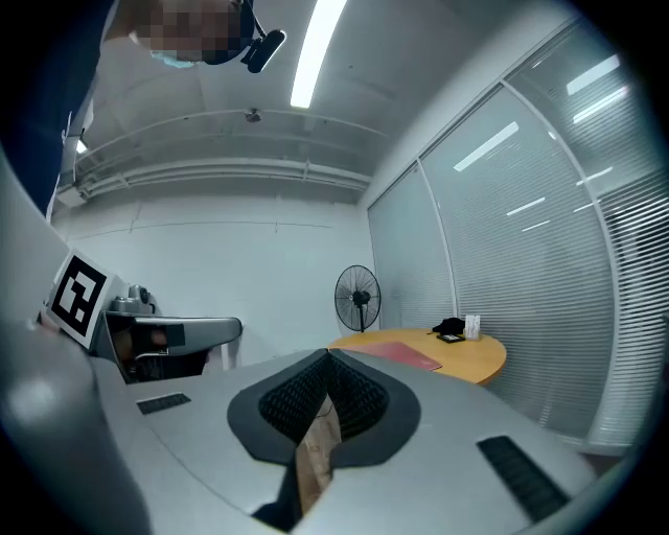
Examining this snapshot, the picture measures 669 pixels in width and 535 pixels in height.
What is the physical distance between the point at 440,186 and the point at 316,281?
1710 mm

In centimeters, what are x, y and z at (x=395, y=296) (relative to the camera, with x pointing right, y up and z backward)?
(69.7, -28.8, -168.6)

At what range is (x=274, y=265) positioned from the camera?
192.5 cm

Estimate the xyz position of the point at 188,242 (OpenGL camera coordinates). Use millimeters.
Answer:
(-1899, 364, -1629)

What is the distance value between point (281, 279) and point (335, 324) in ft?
2.912

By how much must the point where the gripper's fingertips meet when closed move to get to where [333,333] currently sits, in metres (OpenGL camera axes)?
(0.015, -0.759, -1.833)

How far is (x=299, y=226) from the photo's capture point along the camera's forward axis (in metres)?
2.147

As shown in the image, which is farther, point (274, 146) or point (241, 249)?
point (274, 146)

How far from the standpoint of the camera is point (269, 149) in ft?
7.006

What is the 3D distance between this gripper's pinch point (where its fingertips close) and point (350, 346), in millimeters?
854

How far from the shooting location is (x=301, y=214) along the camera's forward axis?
86.55 inches

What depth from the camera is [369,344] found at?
0.882 metres

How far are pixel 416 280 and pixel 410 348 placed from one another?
86.3cm

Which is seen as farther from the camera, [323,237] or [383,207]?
[323,237]

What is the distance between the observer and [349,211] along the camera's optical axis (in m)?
2.461

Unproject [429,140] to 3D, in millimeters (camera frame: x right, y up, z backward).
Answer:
(919, 1251, -1121)

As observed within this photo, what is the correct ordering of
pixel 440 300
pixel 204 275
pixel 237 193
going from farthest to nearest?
pixel 237 193 → pixel 204 275 → pixel 440 300

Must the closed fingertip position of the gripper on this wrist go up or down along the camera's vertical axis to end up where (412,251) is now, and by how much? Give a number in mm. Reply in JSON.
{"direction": "up", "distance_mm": 246}

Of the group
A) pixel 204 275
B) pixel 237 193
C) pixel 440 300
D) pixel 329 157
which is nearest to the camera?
pixel 440 300

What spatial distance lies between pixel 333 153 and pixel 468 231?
2401 mm

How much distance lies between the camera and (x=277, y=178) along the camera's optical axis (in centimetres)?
187.4

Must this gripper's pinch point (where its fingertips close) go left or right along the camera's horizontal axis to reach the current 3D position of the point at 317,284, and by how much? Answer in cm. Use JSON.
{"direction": "left", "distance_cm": 20.2}

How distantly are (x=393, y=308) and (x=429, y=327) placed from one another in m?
0.504

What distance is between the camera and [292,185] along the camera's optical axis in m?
2.272

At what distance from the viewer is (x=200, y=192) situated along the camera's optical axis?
5.858ft

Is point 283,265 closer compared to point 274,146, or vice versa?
point 283,265

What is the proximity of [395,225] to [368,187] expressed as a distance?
0.915 m
